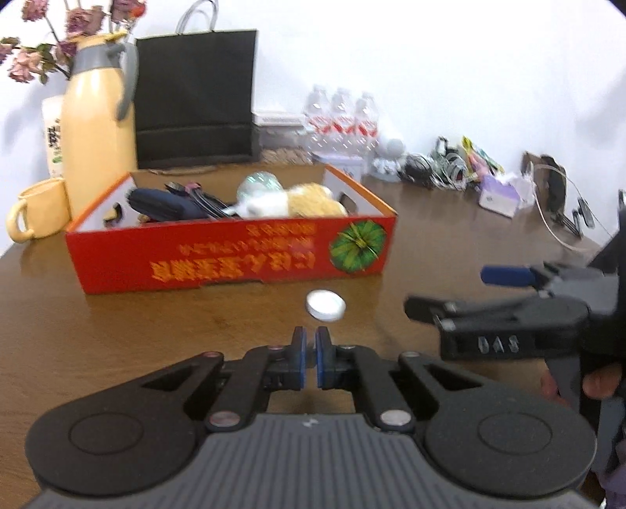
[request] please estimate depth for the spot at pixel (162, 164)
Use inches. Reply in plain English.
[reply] In camera coordinates, the spot at pixel (162, 164) has a depth of 20.1 inches.
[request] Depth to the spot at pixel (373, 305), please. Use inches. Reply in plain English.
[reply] From the viewpoint of this photo, the spot at pixel (373, 305) is 10.5 inches away.
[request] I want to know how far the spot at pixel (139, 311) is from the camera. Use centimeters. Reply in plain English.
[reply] The spot at pixel (139, 311) is at a depth of 22.9 centimeters.
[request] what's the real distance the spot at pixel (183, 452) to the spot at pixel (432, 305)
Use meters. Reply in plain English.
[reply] The straight-line distance between the spot at pixel (183, 452) and the spot at pixel (432, 305) is 0.165 meters.
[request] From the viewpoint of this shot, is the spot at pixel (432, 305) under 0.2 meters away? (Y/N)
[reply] Y
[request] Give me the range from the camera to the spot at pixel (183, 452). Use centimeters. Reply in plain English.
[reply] The camera is separated from the spot at pixel (183, 452) by 4.5 centimeters.
